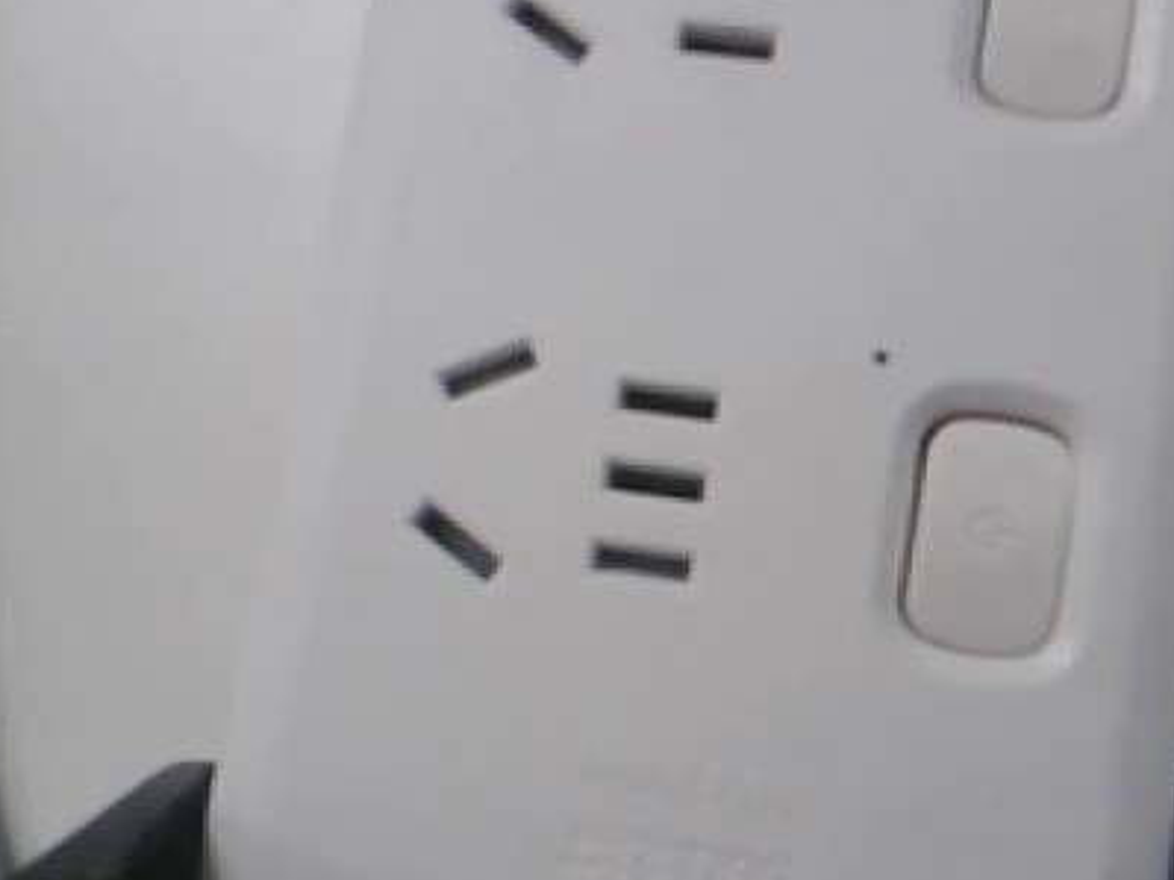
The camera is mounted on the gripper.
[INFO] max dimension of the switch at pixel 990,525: 0.7 inches
